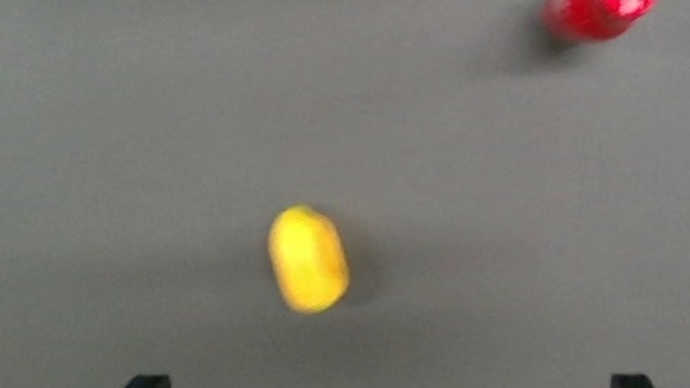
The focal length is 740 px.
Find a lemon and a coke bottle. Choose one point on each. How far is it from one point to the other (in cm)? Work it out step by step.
Lemon: pixel (308, 256), depth: about 56.8 cm
Coke bottle: pixel (598, 0), depth: about 42.4 cm
Difference in the image plane: about 25.4 cm
Depth difference = 56.8 - 42.4 = 14.4 cm
Straight-line distance = sqrt(difference in the image plane^2 + depth difference^2) = sqrt(25.4^2 + 14.4^2) = 29.2 cm
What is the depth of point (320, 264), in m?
0.572
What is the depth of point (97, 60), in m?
0.598
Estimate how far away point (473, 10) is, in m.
0.593
